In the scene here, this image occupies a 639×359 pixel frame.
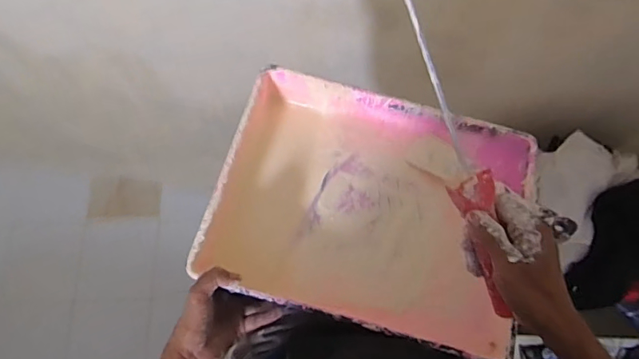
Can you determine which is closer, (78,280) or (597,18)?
(597,18)

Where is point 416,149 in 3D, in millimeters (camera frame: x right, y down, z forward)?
(126, -38, 605)

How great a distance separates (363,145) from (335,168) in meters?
0.048

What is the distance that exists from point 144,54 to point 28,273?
59.99 inches

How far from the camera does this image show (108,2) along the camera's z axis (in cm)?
115.0

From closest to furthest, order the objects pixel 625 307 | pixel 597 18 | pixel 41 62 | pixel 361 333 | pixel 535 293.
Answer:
pixel 535 293
pixel 361 333
pixel 597 18
pixel 625 307
pixel 41 62

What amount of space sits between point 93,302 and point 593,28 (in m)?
2.537

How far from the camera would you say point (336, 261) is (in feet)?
1.787

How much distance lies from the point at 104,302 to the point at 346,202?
2.367 metres

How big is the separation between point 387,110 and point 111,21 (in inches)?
38.86

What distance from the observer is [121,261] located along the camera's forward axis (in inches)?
100.84

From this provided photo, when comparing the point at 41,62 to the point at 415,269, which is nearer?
the point at 415,269

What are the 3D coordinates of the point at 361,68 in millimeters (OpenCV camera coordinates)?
(105, -279, 1157)

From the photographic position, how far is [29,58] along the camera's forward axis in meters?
1.465

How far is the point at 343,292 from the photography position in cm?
52.6

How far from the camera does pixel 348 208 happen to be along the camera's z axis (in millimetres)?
574

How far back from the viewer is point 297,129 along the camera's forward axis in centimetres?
61.1

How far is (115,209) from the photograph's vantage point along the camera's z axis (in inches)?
98.63

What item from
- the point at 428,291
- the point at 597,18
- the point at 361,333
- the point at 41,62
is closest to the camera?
the point at 361,333

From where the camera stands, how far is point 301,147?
613mm

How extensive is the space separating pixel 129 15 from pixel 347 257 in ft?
3.239

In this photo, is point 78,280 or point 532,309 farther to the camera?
point 78,280

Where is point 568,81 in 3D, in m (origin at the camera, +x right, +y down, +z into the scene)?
(0.576, -0.226, 1.093)
